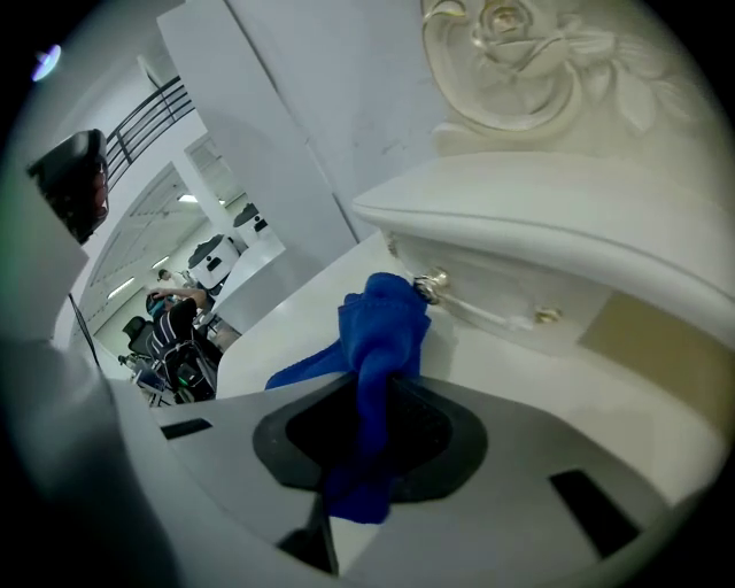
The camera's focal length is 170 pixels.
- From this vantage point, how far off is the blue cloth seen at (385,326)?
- About 101 mm.
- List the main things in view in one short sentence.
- A blue cloth, a grey gripper, cream furniture with carved decoration, a person in the background and a dark railing are in view.
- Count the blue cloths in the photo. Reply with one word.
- One
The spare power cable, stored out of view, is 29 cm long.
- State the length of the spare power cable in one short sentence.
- The spare power cable is 29 cm long.
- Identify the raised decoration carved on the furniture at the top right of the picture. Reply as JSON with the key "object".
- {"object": "carved rose with leaves"}
